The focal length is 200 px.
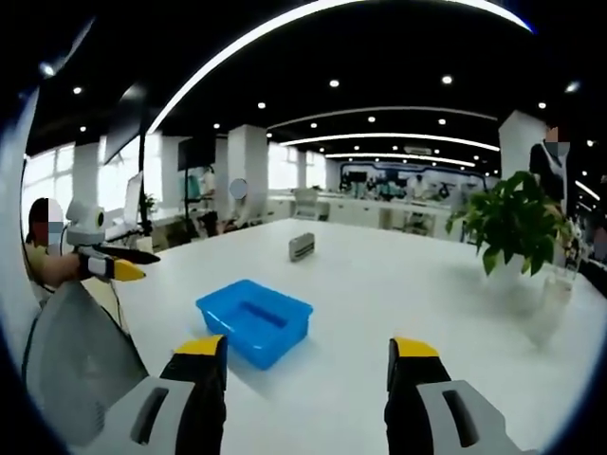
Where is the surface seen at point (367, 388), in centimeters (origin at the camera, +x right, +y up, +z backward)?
(7.8, -18.5, -19.7)

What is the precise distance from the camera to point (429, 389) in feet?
0.23

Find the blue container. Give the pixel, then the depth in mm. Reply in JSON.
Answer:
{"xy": [257, 319], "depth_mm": 338}

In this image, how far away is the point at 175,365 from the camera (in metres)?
0.09

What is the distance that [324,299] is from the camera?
418 millimetres

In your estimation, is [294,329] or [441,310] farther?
[441,310]

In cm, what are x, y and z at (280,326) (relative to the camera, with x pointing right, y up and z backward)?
(-4.5, -14.3, -32.2)

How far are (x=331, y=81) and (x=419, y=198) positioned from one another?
365.6 centimetres

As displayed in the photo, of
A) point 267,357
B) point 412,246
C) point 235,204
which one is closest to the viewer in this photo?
point 267,357

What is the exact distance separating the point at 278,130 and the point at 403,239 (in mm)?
4885

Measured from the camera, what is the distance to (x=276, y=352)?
240 millimetres

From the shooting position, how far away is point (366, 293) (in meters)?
0.43

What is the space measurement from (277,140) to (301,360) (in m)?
5.74

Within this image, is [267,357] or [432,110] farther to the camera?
[432,110]

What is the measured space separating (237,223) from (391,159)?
453.0 centimetres

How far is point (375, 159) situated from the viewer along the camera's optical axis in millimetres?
5066

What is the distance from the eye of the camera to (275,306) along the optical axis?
0.34 m

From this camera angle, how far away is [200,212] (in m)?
2.13
